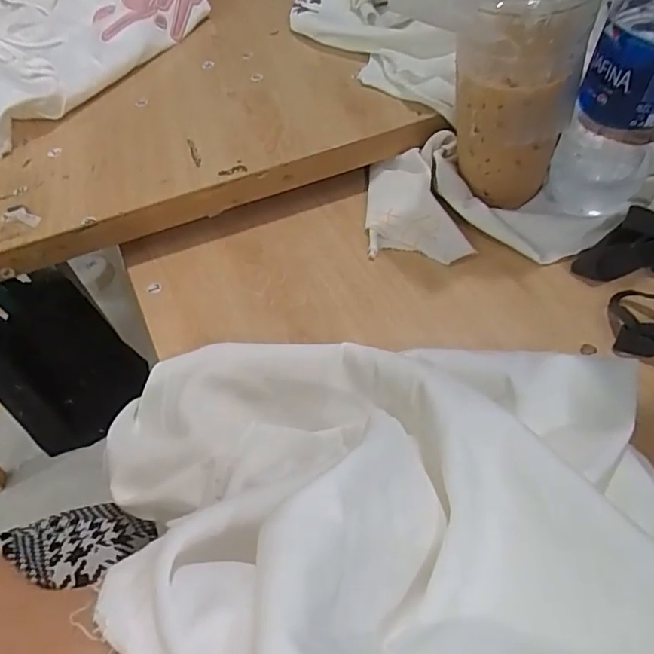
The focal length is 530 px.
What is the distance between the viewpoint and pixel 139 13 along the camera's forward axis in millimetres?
529

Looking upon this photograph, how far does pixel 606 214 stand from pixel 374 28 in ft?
0.851

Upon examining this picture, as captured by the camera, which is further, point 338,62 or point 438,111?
point 338,62

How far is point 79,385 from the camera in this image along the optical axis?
0.715 metres

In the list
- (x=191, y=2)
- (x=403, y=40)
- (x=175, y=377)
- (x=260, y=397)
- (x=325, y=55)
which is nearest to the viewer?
(x=260, y=397)

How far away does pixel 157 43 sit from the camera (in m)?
0.539

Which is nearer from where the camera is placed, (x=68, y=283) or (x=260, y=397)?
(x=260, y=397)

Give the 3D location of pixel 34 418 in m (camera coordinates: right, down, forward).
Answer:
(-0.414, 0.130, 0.755)

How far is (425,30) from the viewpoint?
437 mm

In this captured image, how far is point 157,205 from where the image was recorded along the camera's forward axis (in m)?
0.399

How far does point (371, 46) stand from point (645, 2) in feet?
0.728

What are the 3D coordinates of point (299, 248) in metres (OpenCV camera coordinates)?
(-0.021, -0.061, 0.411)

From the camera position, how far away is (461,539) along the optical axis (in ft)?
0.646

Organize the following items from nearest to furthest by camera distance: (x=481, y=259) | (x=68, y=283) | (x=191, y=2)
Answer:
(x=481, y=259)
(x=191, y=2)
(x=68, y=283)

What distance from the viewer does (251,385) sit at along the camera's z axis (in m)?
0.302

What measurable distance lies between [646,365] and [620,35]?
0.189m

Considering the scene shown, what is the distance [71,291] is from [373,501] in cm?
64.6

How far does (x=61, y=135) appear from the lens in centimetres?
47.0

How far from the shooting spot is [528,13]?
0.287m

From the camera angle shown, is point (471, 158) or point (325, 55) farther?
point (325, 55)

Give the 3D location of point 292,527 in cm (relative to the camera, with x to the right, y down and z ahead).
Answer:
(-0.9, 5.4, 14.2)

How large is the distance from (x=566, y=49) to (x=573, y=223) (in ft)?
0.398

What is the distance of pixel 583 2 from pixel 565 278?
0.536 feet
